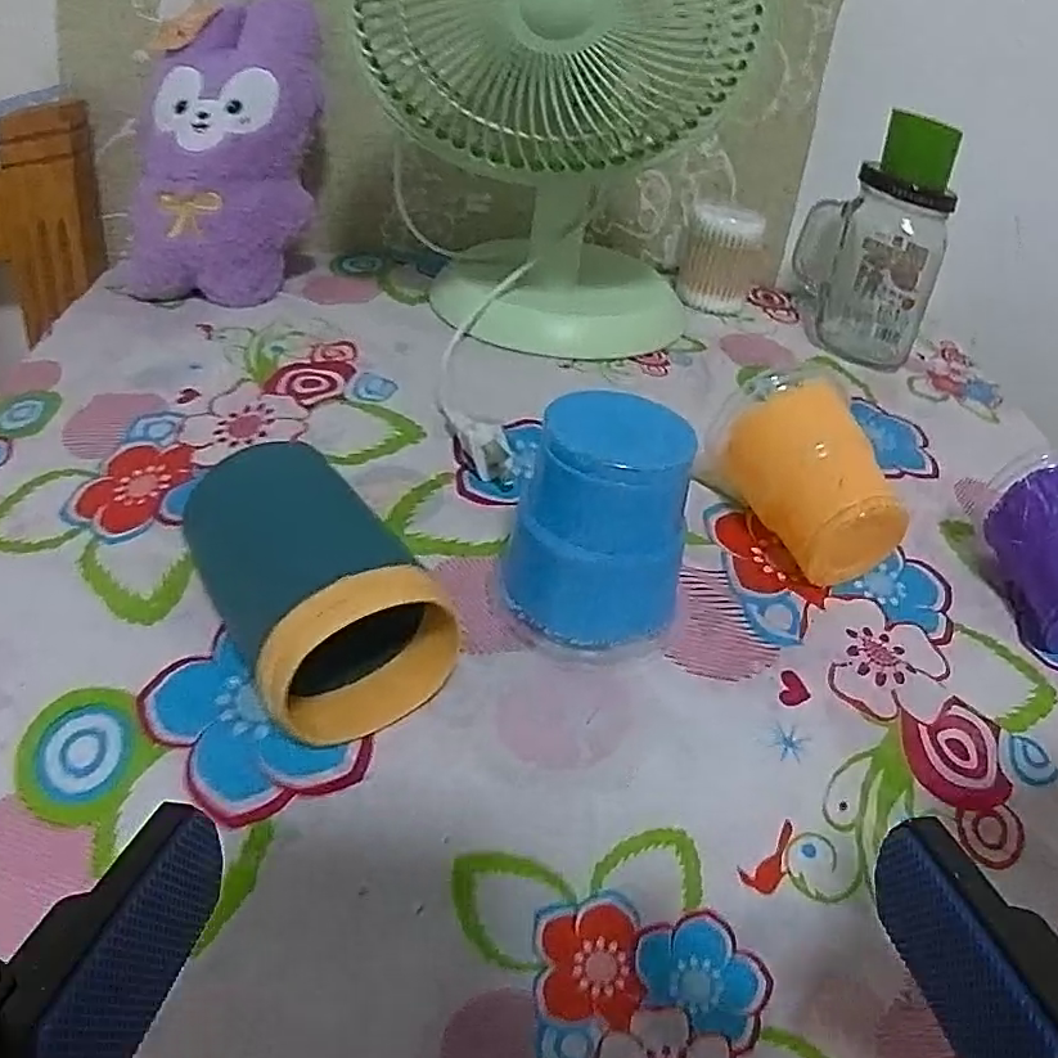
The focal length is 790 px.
Reply with right or left: which side of the purple cup at (1050, 536) is the cotton-swab jar at (723, 264) on in the image? left
Imagine the robot picked up the cotton-swab jar at (723, 264) and placed it at the orange cup at (793, 455). Would it have moved the object closer to the camera or farther from the camera? closer
Is the blue cup at (594, 553) small enough across to fit between gripper fingers set to 0.09m? Answer yes or no. yes
